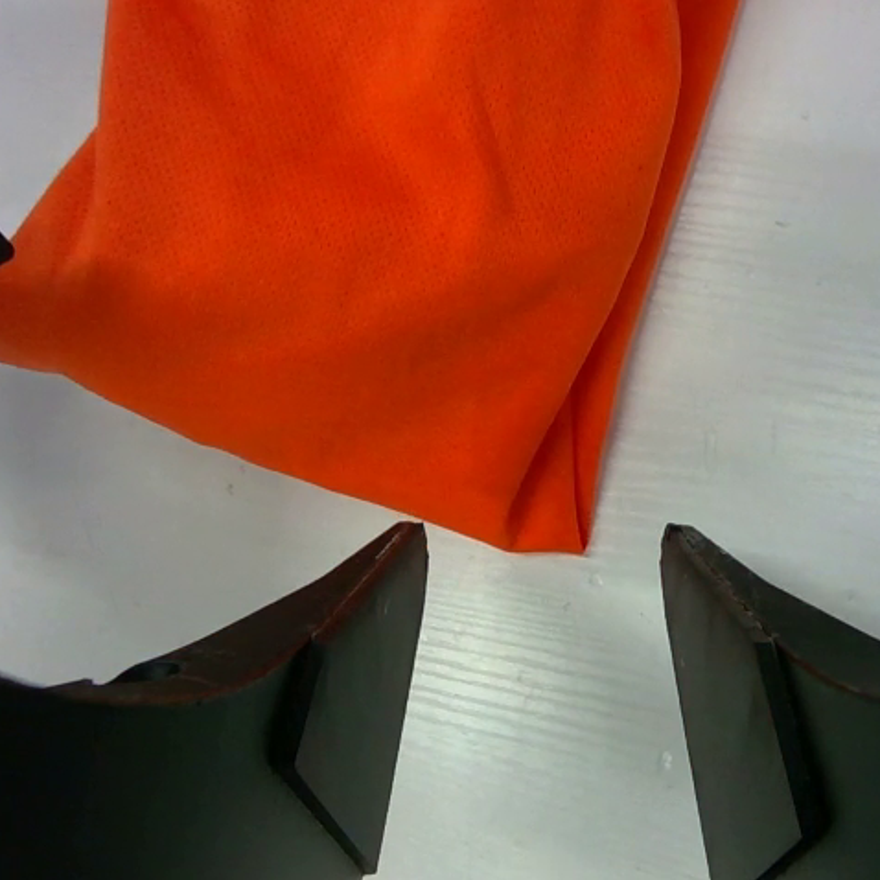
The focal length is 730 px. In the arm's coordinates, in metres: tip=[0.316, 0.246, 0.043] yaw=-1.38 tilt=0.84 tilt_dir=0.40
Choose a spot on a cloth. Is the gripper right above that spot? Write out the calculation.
Cloth: pixel (348, 240)
Going straight down, the gripper lands at: (576, 515)
Offset right in the picture ≈ -0.038 m
Offset up in the picture ≈ 0.062 m
Picture right, in the arm's axes = (cos(yaw), sin(yaw)) = (cos(-1.38), sin(-1.38)) = (0.190, -0.982)
Picture up, in the arm's axes = (-sin(yaw), cos(yaw)) = (0.982, 0.190)
Move = offset right · picture right + offset up · picture up = -0.038 · (0.190, -0.982) + 0.062 · (0.982, 0.190) = (0.054, 0.049) m
New position = tip + move = (0.316, 0.246) + (0.054, 0.049) = (0.370, 0.295) m
Length of the move = √(0.054² + 0.049²) = 0.073 m
Lined up (within 0.02 m)? 0.073 ≥ 0.02, so no
